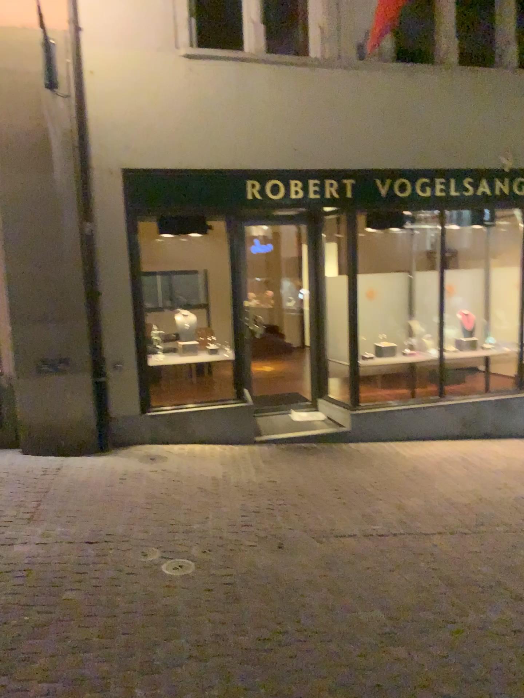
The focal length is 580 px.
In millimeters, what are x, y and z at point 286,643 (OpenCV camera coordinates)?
(120, 1417, 2719)

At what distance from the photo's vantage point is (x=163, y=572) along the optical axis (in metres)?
3.35

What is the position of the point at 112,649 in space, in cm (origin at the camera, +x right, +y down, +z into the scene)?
(-67, 138, 260)

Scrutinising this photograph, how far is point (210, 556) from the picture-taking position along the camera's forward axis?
360 centimetres

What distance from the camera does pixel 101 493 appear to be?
14.9 feet

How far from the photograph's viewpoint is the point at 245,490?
4797 millimetres

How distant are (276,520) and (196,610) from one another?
132cm

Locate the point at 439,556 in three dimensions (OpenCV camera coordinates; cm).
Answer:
(115, 138, 373)

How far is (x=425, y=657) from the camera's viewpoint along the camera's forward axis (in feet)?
8.75

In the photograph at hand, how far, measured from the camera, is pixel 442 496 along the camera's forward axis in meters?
4.82

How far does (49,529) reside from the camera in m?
3.86

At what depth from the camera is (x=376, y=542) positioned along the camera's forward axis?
3.90 meters

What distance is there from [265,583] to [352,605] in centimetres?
50

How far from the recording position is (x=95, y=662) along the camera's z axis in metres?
2.50
